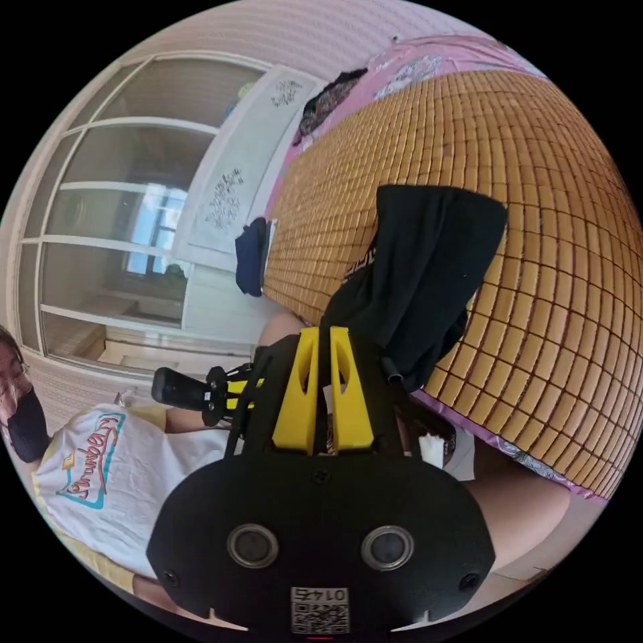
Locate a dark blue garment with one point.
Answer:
[251, 254]

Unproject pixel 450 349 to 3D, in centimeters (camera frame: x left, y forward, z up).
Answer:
(-15.2, 19.4, -2.5)

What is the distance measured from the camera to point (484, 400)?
0.160 m

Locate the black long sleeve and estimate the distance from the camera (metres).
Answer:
(429, 261), 0.189 metres

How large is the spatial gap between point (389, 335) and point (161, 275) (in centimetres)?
153.5

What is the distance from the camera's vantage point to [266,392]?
74 millimetres

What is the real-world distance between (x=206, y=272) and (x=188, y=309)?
312 mm

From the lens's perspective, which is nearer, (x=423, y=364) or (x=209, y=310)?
(x=423, y=364)

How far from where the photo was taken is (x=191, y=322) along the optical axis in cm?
123.5

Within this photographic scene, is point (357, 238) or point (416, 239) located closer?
point (416, 239)

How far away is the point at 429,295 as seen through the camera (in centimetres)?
18.8

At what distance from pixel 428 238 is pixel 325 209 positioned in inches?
15.50

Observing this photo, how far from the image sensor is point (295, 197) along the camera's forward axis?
70.1 cm

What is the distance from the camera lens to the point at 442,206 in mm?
179

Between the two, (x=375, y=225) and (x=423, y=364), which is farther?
(x=375, y=225)

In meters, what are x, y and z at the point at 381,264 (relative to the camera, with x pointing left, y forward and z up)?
(-0.072, 0.216, 0.078)

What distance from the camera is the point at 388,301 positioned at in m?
0.210

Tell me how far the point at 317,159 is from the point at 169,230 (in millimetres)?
1084

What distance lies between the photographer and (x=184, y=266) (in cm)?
106.9

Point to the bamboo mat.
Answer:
[536, 201]
